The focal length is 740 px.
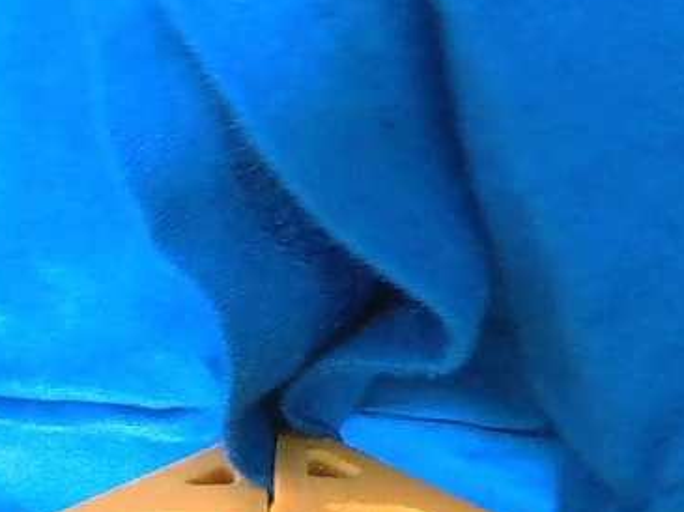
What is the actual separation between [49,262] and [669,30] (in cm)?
8.9

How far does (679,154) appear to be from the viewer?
0.076m

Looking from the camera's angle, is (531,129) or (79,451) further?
(79,451)

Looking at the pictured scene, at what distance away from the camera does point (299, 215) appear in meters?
0.084

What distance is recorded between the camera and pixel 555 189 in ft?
0.264

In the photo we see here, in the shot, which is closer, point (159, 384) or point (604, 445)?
point (604, 445)

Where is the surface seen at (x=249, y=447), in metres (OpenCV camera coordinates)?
(-0.011, 0.022, 0.085)

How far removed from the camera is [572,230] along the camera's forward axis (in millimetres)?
82

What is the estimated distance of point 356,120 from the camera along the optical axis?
7.7 centimetres

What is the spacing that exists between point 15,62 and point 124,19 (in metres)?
0.024

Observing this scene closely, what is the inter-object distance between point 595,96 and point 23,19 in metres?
0.076

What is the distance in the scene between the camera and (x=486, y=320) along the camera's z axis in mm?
94

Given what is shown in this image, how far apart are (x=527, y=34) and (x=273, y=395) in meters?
0.050

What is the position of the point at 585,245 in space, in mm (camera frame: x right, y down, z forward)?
(26, -1, 83)

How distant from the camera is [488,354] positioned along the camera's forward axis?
9.6 centimetres

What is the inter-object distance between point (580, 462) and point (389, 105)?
55 millimetres

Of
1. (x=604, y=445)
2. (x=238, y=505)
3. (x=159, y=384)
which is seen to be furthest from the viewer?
(x=159, y=384)

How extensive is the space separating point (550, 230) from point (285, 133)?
3.1 centimetres

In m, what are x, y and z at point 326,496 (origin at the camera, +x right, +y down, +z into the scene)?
(-0.002, 0.024, 0.077)

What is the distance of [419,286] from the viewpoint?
8.1cm

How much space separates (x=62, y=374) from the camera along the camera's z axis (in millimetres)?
117

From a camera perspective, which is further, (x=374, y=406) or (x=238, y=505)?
(x=374, y=406)

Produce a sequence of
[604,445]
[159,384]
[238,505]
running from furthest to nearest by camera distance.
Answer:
[159,384] → [604,445] → [238,505]
